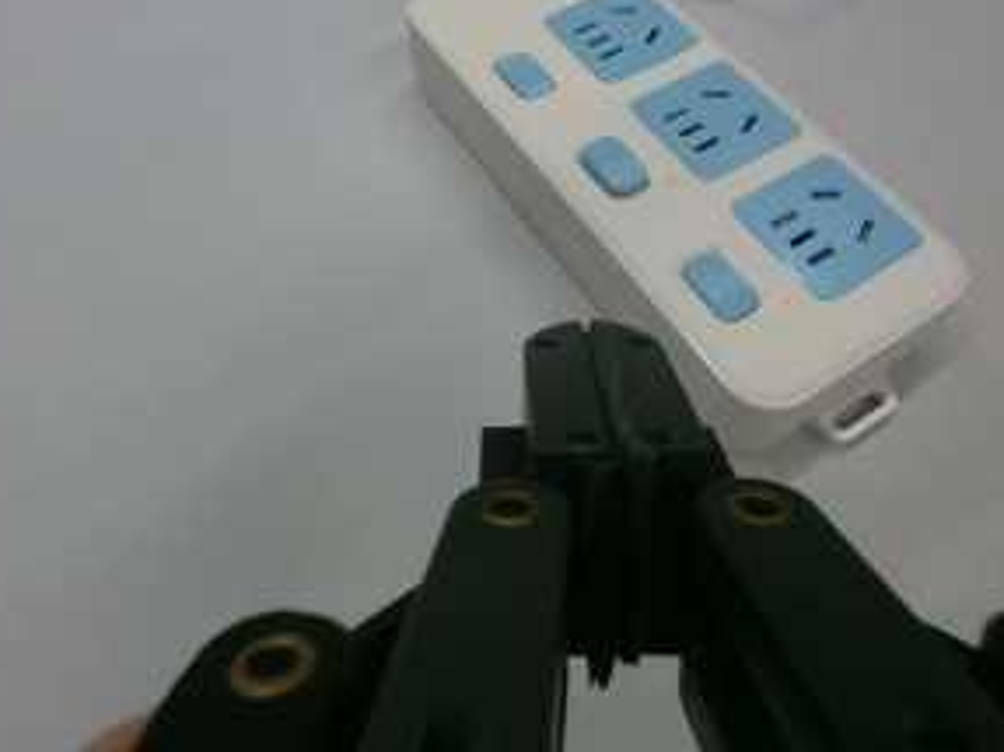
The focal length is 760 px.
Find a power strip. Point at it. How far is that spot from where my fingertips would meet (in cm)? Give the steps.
Where the fingertips would meet: pixel (593, 376), depth ~ 11.2 cm
Power strip: pixel (739, 243), depth ~ 18.1 cm
Ahead = object depth - fingertip depth = 18.1 - 11.2 = 6.9 cm
Right of the fingertips ~ 4.1 cm
Down from the fingertips ~ -2.8 cm
Straight-line distance = sqrt(ahead**2 + right**2 + down**2) = sqrt(6.9**2 + 4.1**2 + (-2.8)**2) = 8.5 cm
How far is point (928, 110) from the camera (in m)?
0.245
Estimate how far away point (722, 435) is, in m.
0.176
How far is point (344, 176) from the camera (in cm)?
22.9
